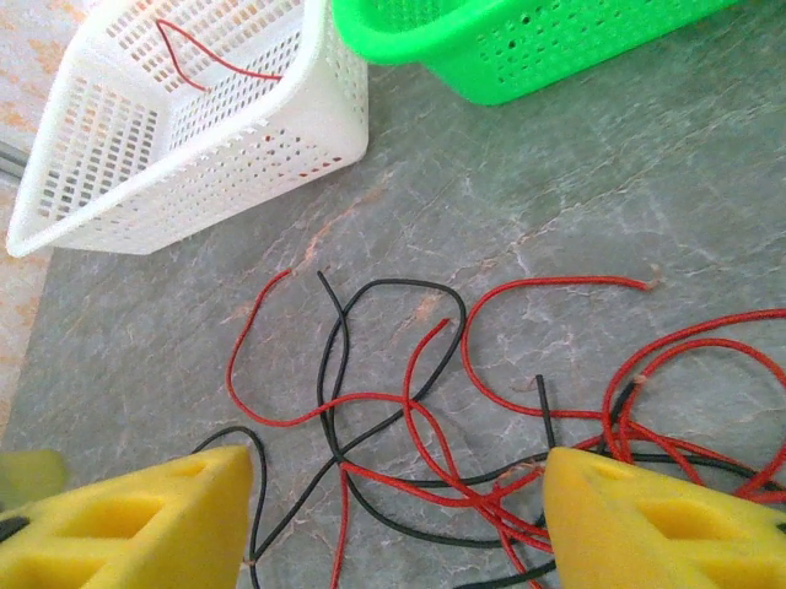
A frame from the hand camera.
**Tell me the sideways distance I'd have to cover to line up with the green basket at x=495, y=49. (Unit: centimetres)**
4.7 centimetres to the right

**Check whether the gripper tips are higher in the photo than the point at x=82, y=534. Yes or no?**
Yes

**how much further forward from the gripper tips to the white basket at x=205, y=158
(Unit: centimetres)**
22.2 centimetres

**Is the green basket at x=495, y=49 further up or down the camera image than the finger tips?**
Up

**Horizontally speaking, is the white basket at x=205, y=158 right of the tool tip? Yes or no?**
No

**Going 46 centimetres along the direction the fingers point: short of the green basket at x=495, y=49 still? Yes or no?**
No

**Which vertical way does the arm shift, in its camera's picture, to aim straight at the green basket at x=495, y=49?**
Up

